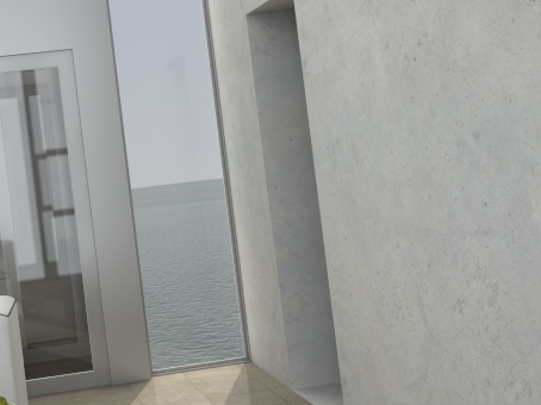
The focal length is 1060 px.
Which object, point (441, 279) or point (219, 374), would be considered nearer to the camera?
point (441, 279)

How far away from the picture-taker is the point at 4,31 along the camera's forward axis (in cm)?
632

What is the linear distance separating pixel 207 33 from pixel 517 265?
12.7 ft

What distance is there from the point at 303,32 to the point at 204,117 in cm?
193

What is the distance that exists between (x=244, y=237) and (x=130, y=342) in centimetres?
96

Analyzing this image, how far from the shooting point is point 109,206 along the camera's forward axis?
257 inches

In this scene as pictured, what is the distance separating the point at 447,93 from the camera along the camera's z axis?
3.58m

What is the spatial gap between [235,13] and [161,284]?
180cm

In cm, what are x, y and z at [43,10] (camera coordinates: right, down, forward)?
(-140, -119, 638)

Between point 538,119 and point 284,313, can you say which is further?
point 284,313

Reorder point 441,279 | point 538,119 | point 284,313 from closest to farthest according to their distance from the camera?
point 538,119
point 441,279
point 284,313

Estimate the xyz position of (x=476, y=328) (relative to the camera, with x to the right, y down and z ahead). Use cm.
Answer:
(67, 41, 363)

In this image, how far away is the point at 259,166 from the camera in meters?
6.04

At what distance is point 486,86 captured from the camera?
10.9 feet

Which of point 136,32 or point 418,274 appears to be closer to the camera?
point 418,274

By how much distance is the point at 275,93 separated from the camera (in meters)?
5.94

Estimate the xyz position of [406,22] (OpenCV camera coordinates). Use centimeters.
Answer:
(48, -64, 381)

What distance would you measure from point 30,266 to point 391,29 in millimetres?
3299

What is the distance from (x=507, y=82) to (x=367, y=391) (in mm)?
1984

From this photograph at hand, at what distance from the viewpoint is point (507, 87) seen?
10.5 ft

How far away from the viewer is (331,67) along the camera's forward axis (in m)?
4.64

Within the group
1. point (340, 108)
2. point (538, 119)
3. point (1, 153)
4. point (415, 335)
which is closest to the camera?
point (538, 119)

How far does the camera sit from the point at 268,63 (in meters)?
5.92
